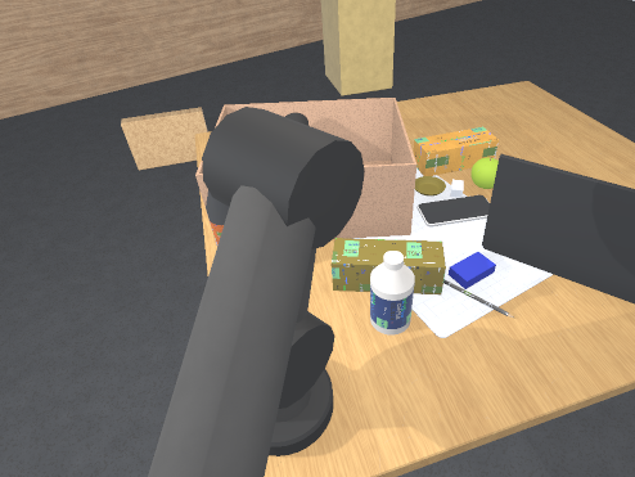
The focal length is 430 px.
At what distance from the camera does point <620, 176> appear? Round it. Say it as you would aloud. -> Thirty-nine inches
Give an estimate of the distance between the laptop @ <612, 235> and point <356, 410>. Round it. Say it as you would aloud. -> Nineteen inches
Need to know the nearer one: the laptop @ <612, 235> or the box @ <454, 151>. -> The laptop
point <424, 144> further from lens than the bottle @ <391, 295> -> Yes
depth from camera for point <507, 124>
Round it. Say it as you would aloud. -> Forty-eight inches
